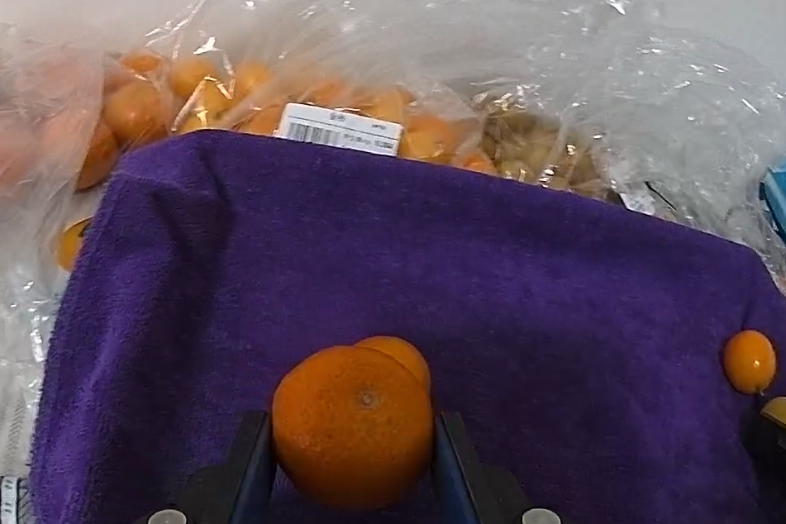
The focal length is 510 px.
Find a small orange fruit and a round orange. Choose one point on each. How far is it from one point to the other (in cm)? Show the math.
Small orange fruit: at (748, 354), depth ≈ 19.9 cm
Round orange: at (353, 417), depth ≈ 10.7 cm
Offset across the image ≈ 20.0 cm
Depth offset = 19.9 - 10.7 = 9.2 cm
Straight-line distance = √(offset across the image² + depth offset²) = √(20.0² + 9.2²) = 22.0 cm
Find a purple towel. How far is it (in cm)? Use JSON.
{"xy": [574, 324], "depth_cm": 21.6}
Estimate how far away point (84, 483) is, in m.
0.105
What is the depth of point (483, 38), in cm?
26.3
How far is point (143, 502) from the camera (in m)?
0.120
